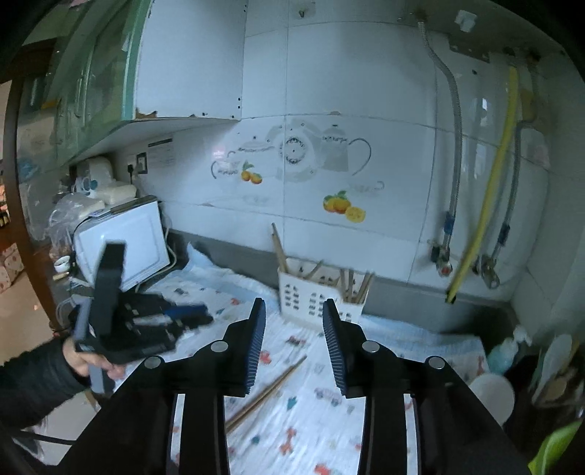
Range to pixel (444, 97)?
roughly 0.293 metres
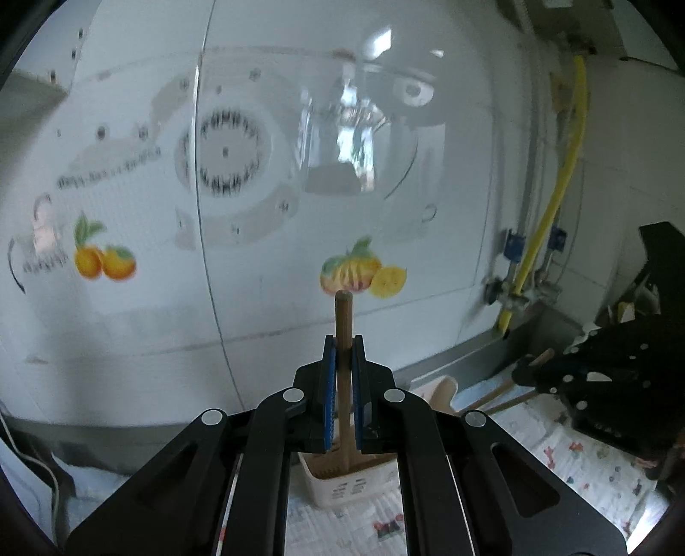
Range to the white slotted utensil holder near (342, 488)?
roughly 0.200 metres
